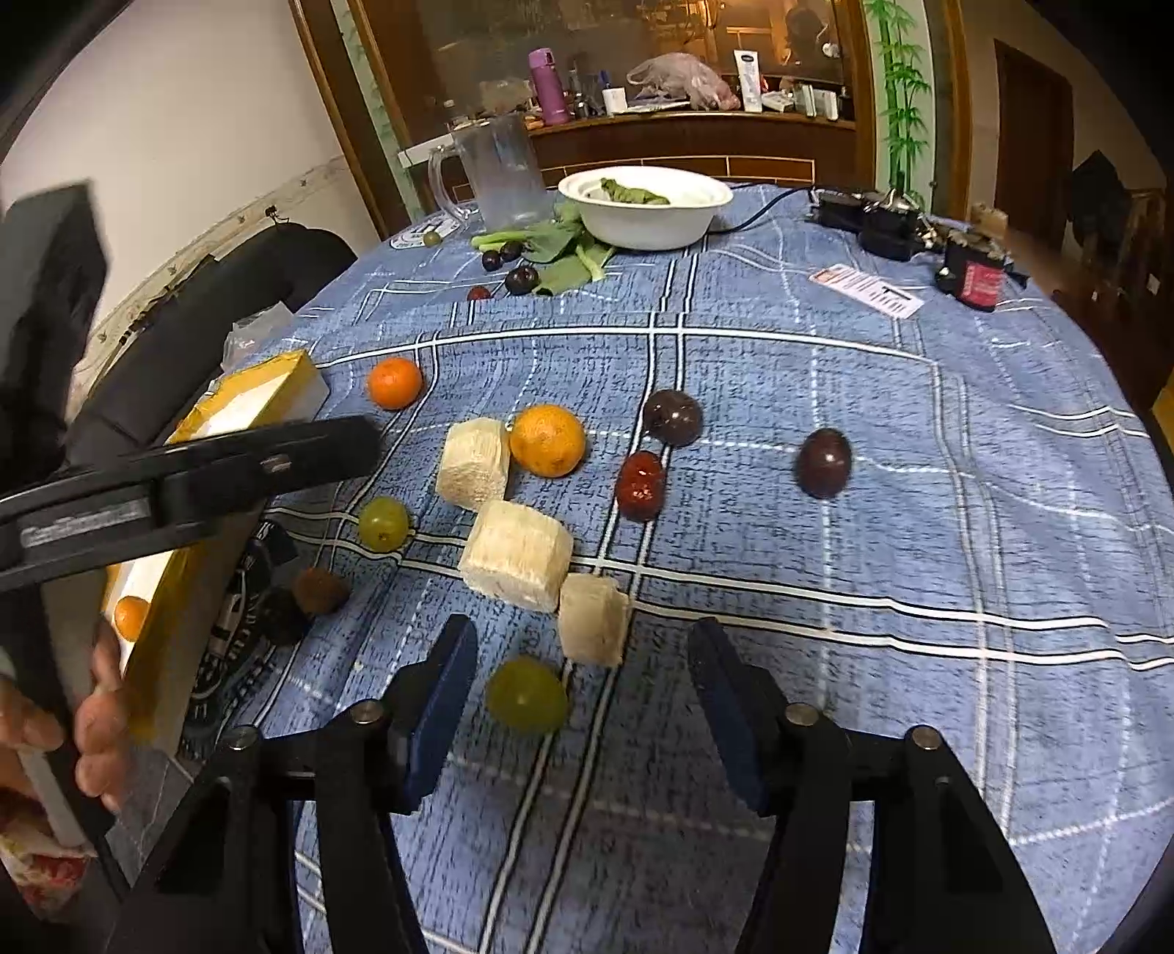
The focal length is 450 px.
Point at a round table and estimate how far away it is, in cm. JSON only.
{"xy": [954, 382], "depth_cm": 16.6}
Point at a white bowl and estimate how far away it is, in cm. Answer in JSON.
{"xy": [646, 213], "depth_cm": 28.9}
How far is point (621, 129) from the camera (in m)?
0.762
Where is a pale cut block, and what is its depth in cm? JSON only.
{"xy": [474, 463], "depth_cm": 17.8}
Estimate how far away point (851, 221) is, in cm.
31.4
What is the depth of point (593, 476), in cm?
20.2
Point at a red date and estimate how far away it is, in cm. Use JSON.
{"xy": [640, 485], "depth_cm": 16.9}
